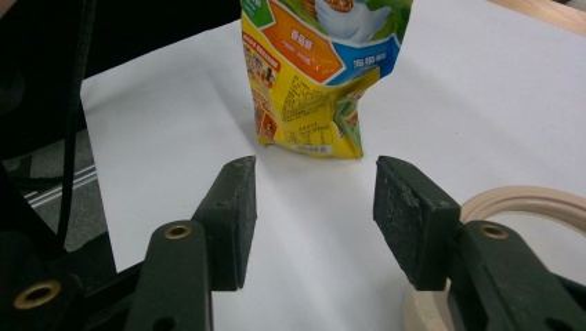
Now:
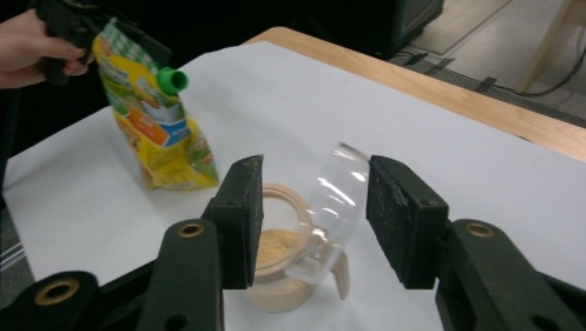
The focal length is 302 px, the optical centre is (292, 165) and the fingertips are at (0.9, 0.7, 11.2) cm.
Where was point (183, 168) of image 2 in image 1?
[325, 125]
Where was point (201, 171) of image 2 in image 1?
[345, 134]
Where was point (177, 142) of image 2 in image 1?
[348, 81]
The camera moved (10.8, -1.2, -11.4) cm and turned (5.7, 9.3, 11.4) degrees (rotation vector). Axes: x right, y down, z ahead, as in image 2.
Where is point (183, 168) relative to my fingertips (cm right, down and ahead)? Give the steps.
In image 1: (325, 125)
Lens distortion: small
With the camera's turn undone = (325, 125) rotated by (-5.7, -9.3, -11.4) degrees = (271, 154)
Parallax in x = 271 - 183 = 88 px
Pixels from centre = 271 - 292 = -21 px
Depth = (focal length * move right - pixels from centre * move ahead) / parallax = (302 * 10.8 - (-21) * (-11.4)) / 88 = (3261.6 - 239.4) / 88 = 3022.2 / 88 = 34.3 cm
Right of the camera = (x - centre x) * depth / focal length = (183 - 292) * 34.3 / 302 = -12.4 cm
Down from the camera = (y - centre y) * depth / focal length = (168 - 165) * 34.3 / 302 = 0.3 cm
Offset = (right, down, depth) - fingertips = (-12.4, 0.3, 34.3) - (0.9, 0.7, 11.2) = (-13.3, -0.4, 23.1) cm
Between the fingers? no
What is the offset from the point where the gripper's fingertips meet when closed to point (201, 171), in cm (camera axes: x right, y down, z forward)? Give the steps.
In image 1: (345, 134)
Lens distortion: small
With the camera's turn undone = (345, 134) rotated by (-5.7, -9.3, -11.4) degrees = (292, 159)
Parallax in x = 292 - 201 = 91 px
Pixels from centre = 292 - 292 = 0 px
Depth = (focal length * move right - pixels from centre * move ahead) / parallax = (302 * 10.8 - 0 * (-11.4)) / 91 = (3261.6 - 0) / 91 = 3261.6 / 91 = 35.8 cm
Right of the camera = (x - centre x) * depth / focal length = (201 - 292) * 35.8 / 302 = -10.8 cm
Down from the camera = (y - centre y) * depth / focal length = (171 - 165) * 35.8 / 302 = 0.7 cm
Offset = (right, down, depth) - fingertips = (-10.8, 0.7, 35.8) - (0.9, 0.7, 11.2) = (-11.7, 0.0, 24.6) cm
Between the fingers? no
